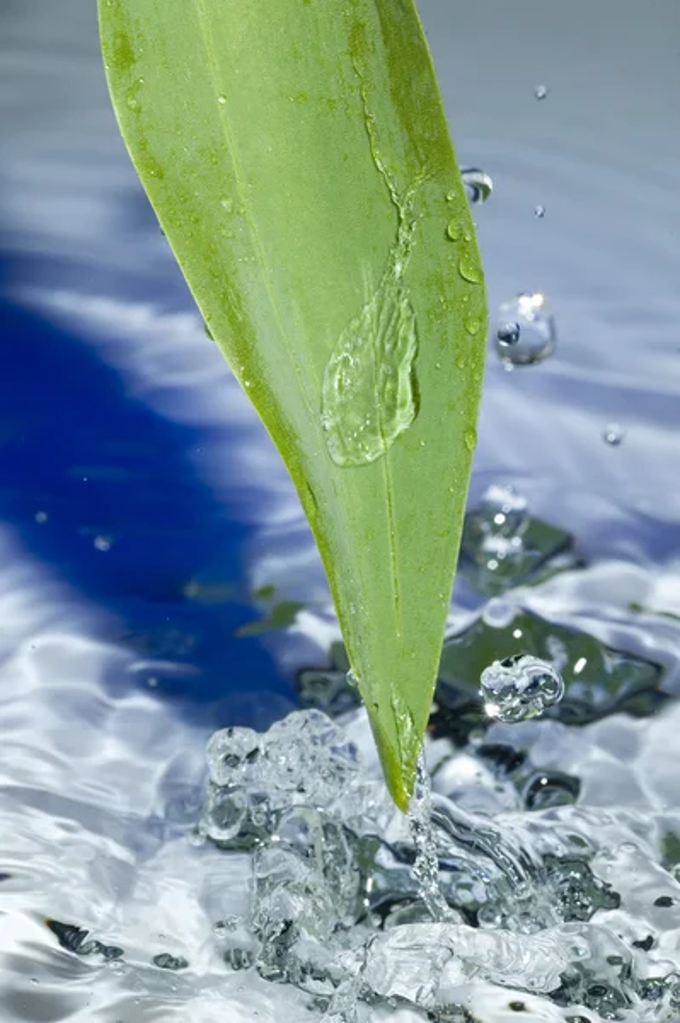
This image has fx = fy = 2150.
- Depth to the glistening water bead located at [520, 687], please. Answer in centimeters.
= 20.8
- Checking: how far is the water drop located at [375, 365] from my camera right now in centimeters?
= 15.6
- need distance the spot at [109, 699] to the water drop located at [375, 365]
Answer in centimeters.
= 6.9
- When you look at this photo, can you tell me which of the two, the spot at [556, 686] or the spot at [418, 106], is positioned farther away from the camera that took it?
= spot at [556, 686]
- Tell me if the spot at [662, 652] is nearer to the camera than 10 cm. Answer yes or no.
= no
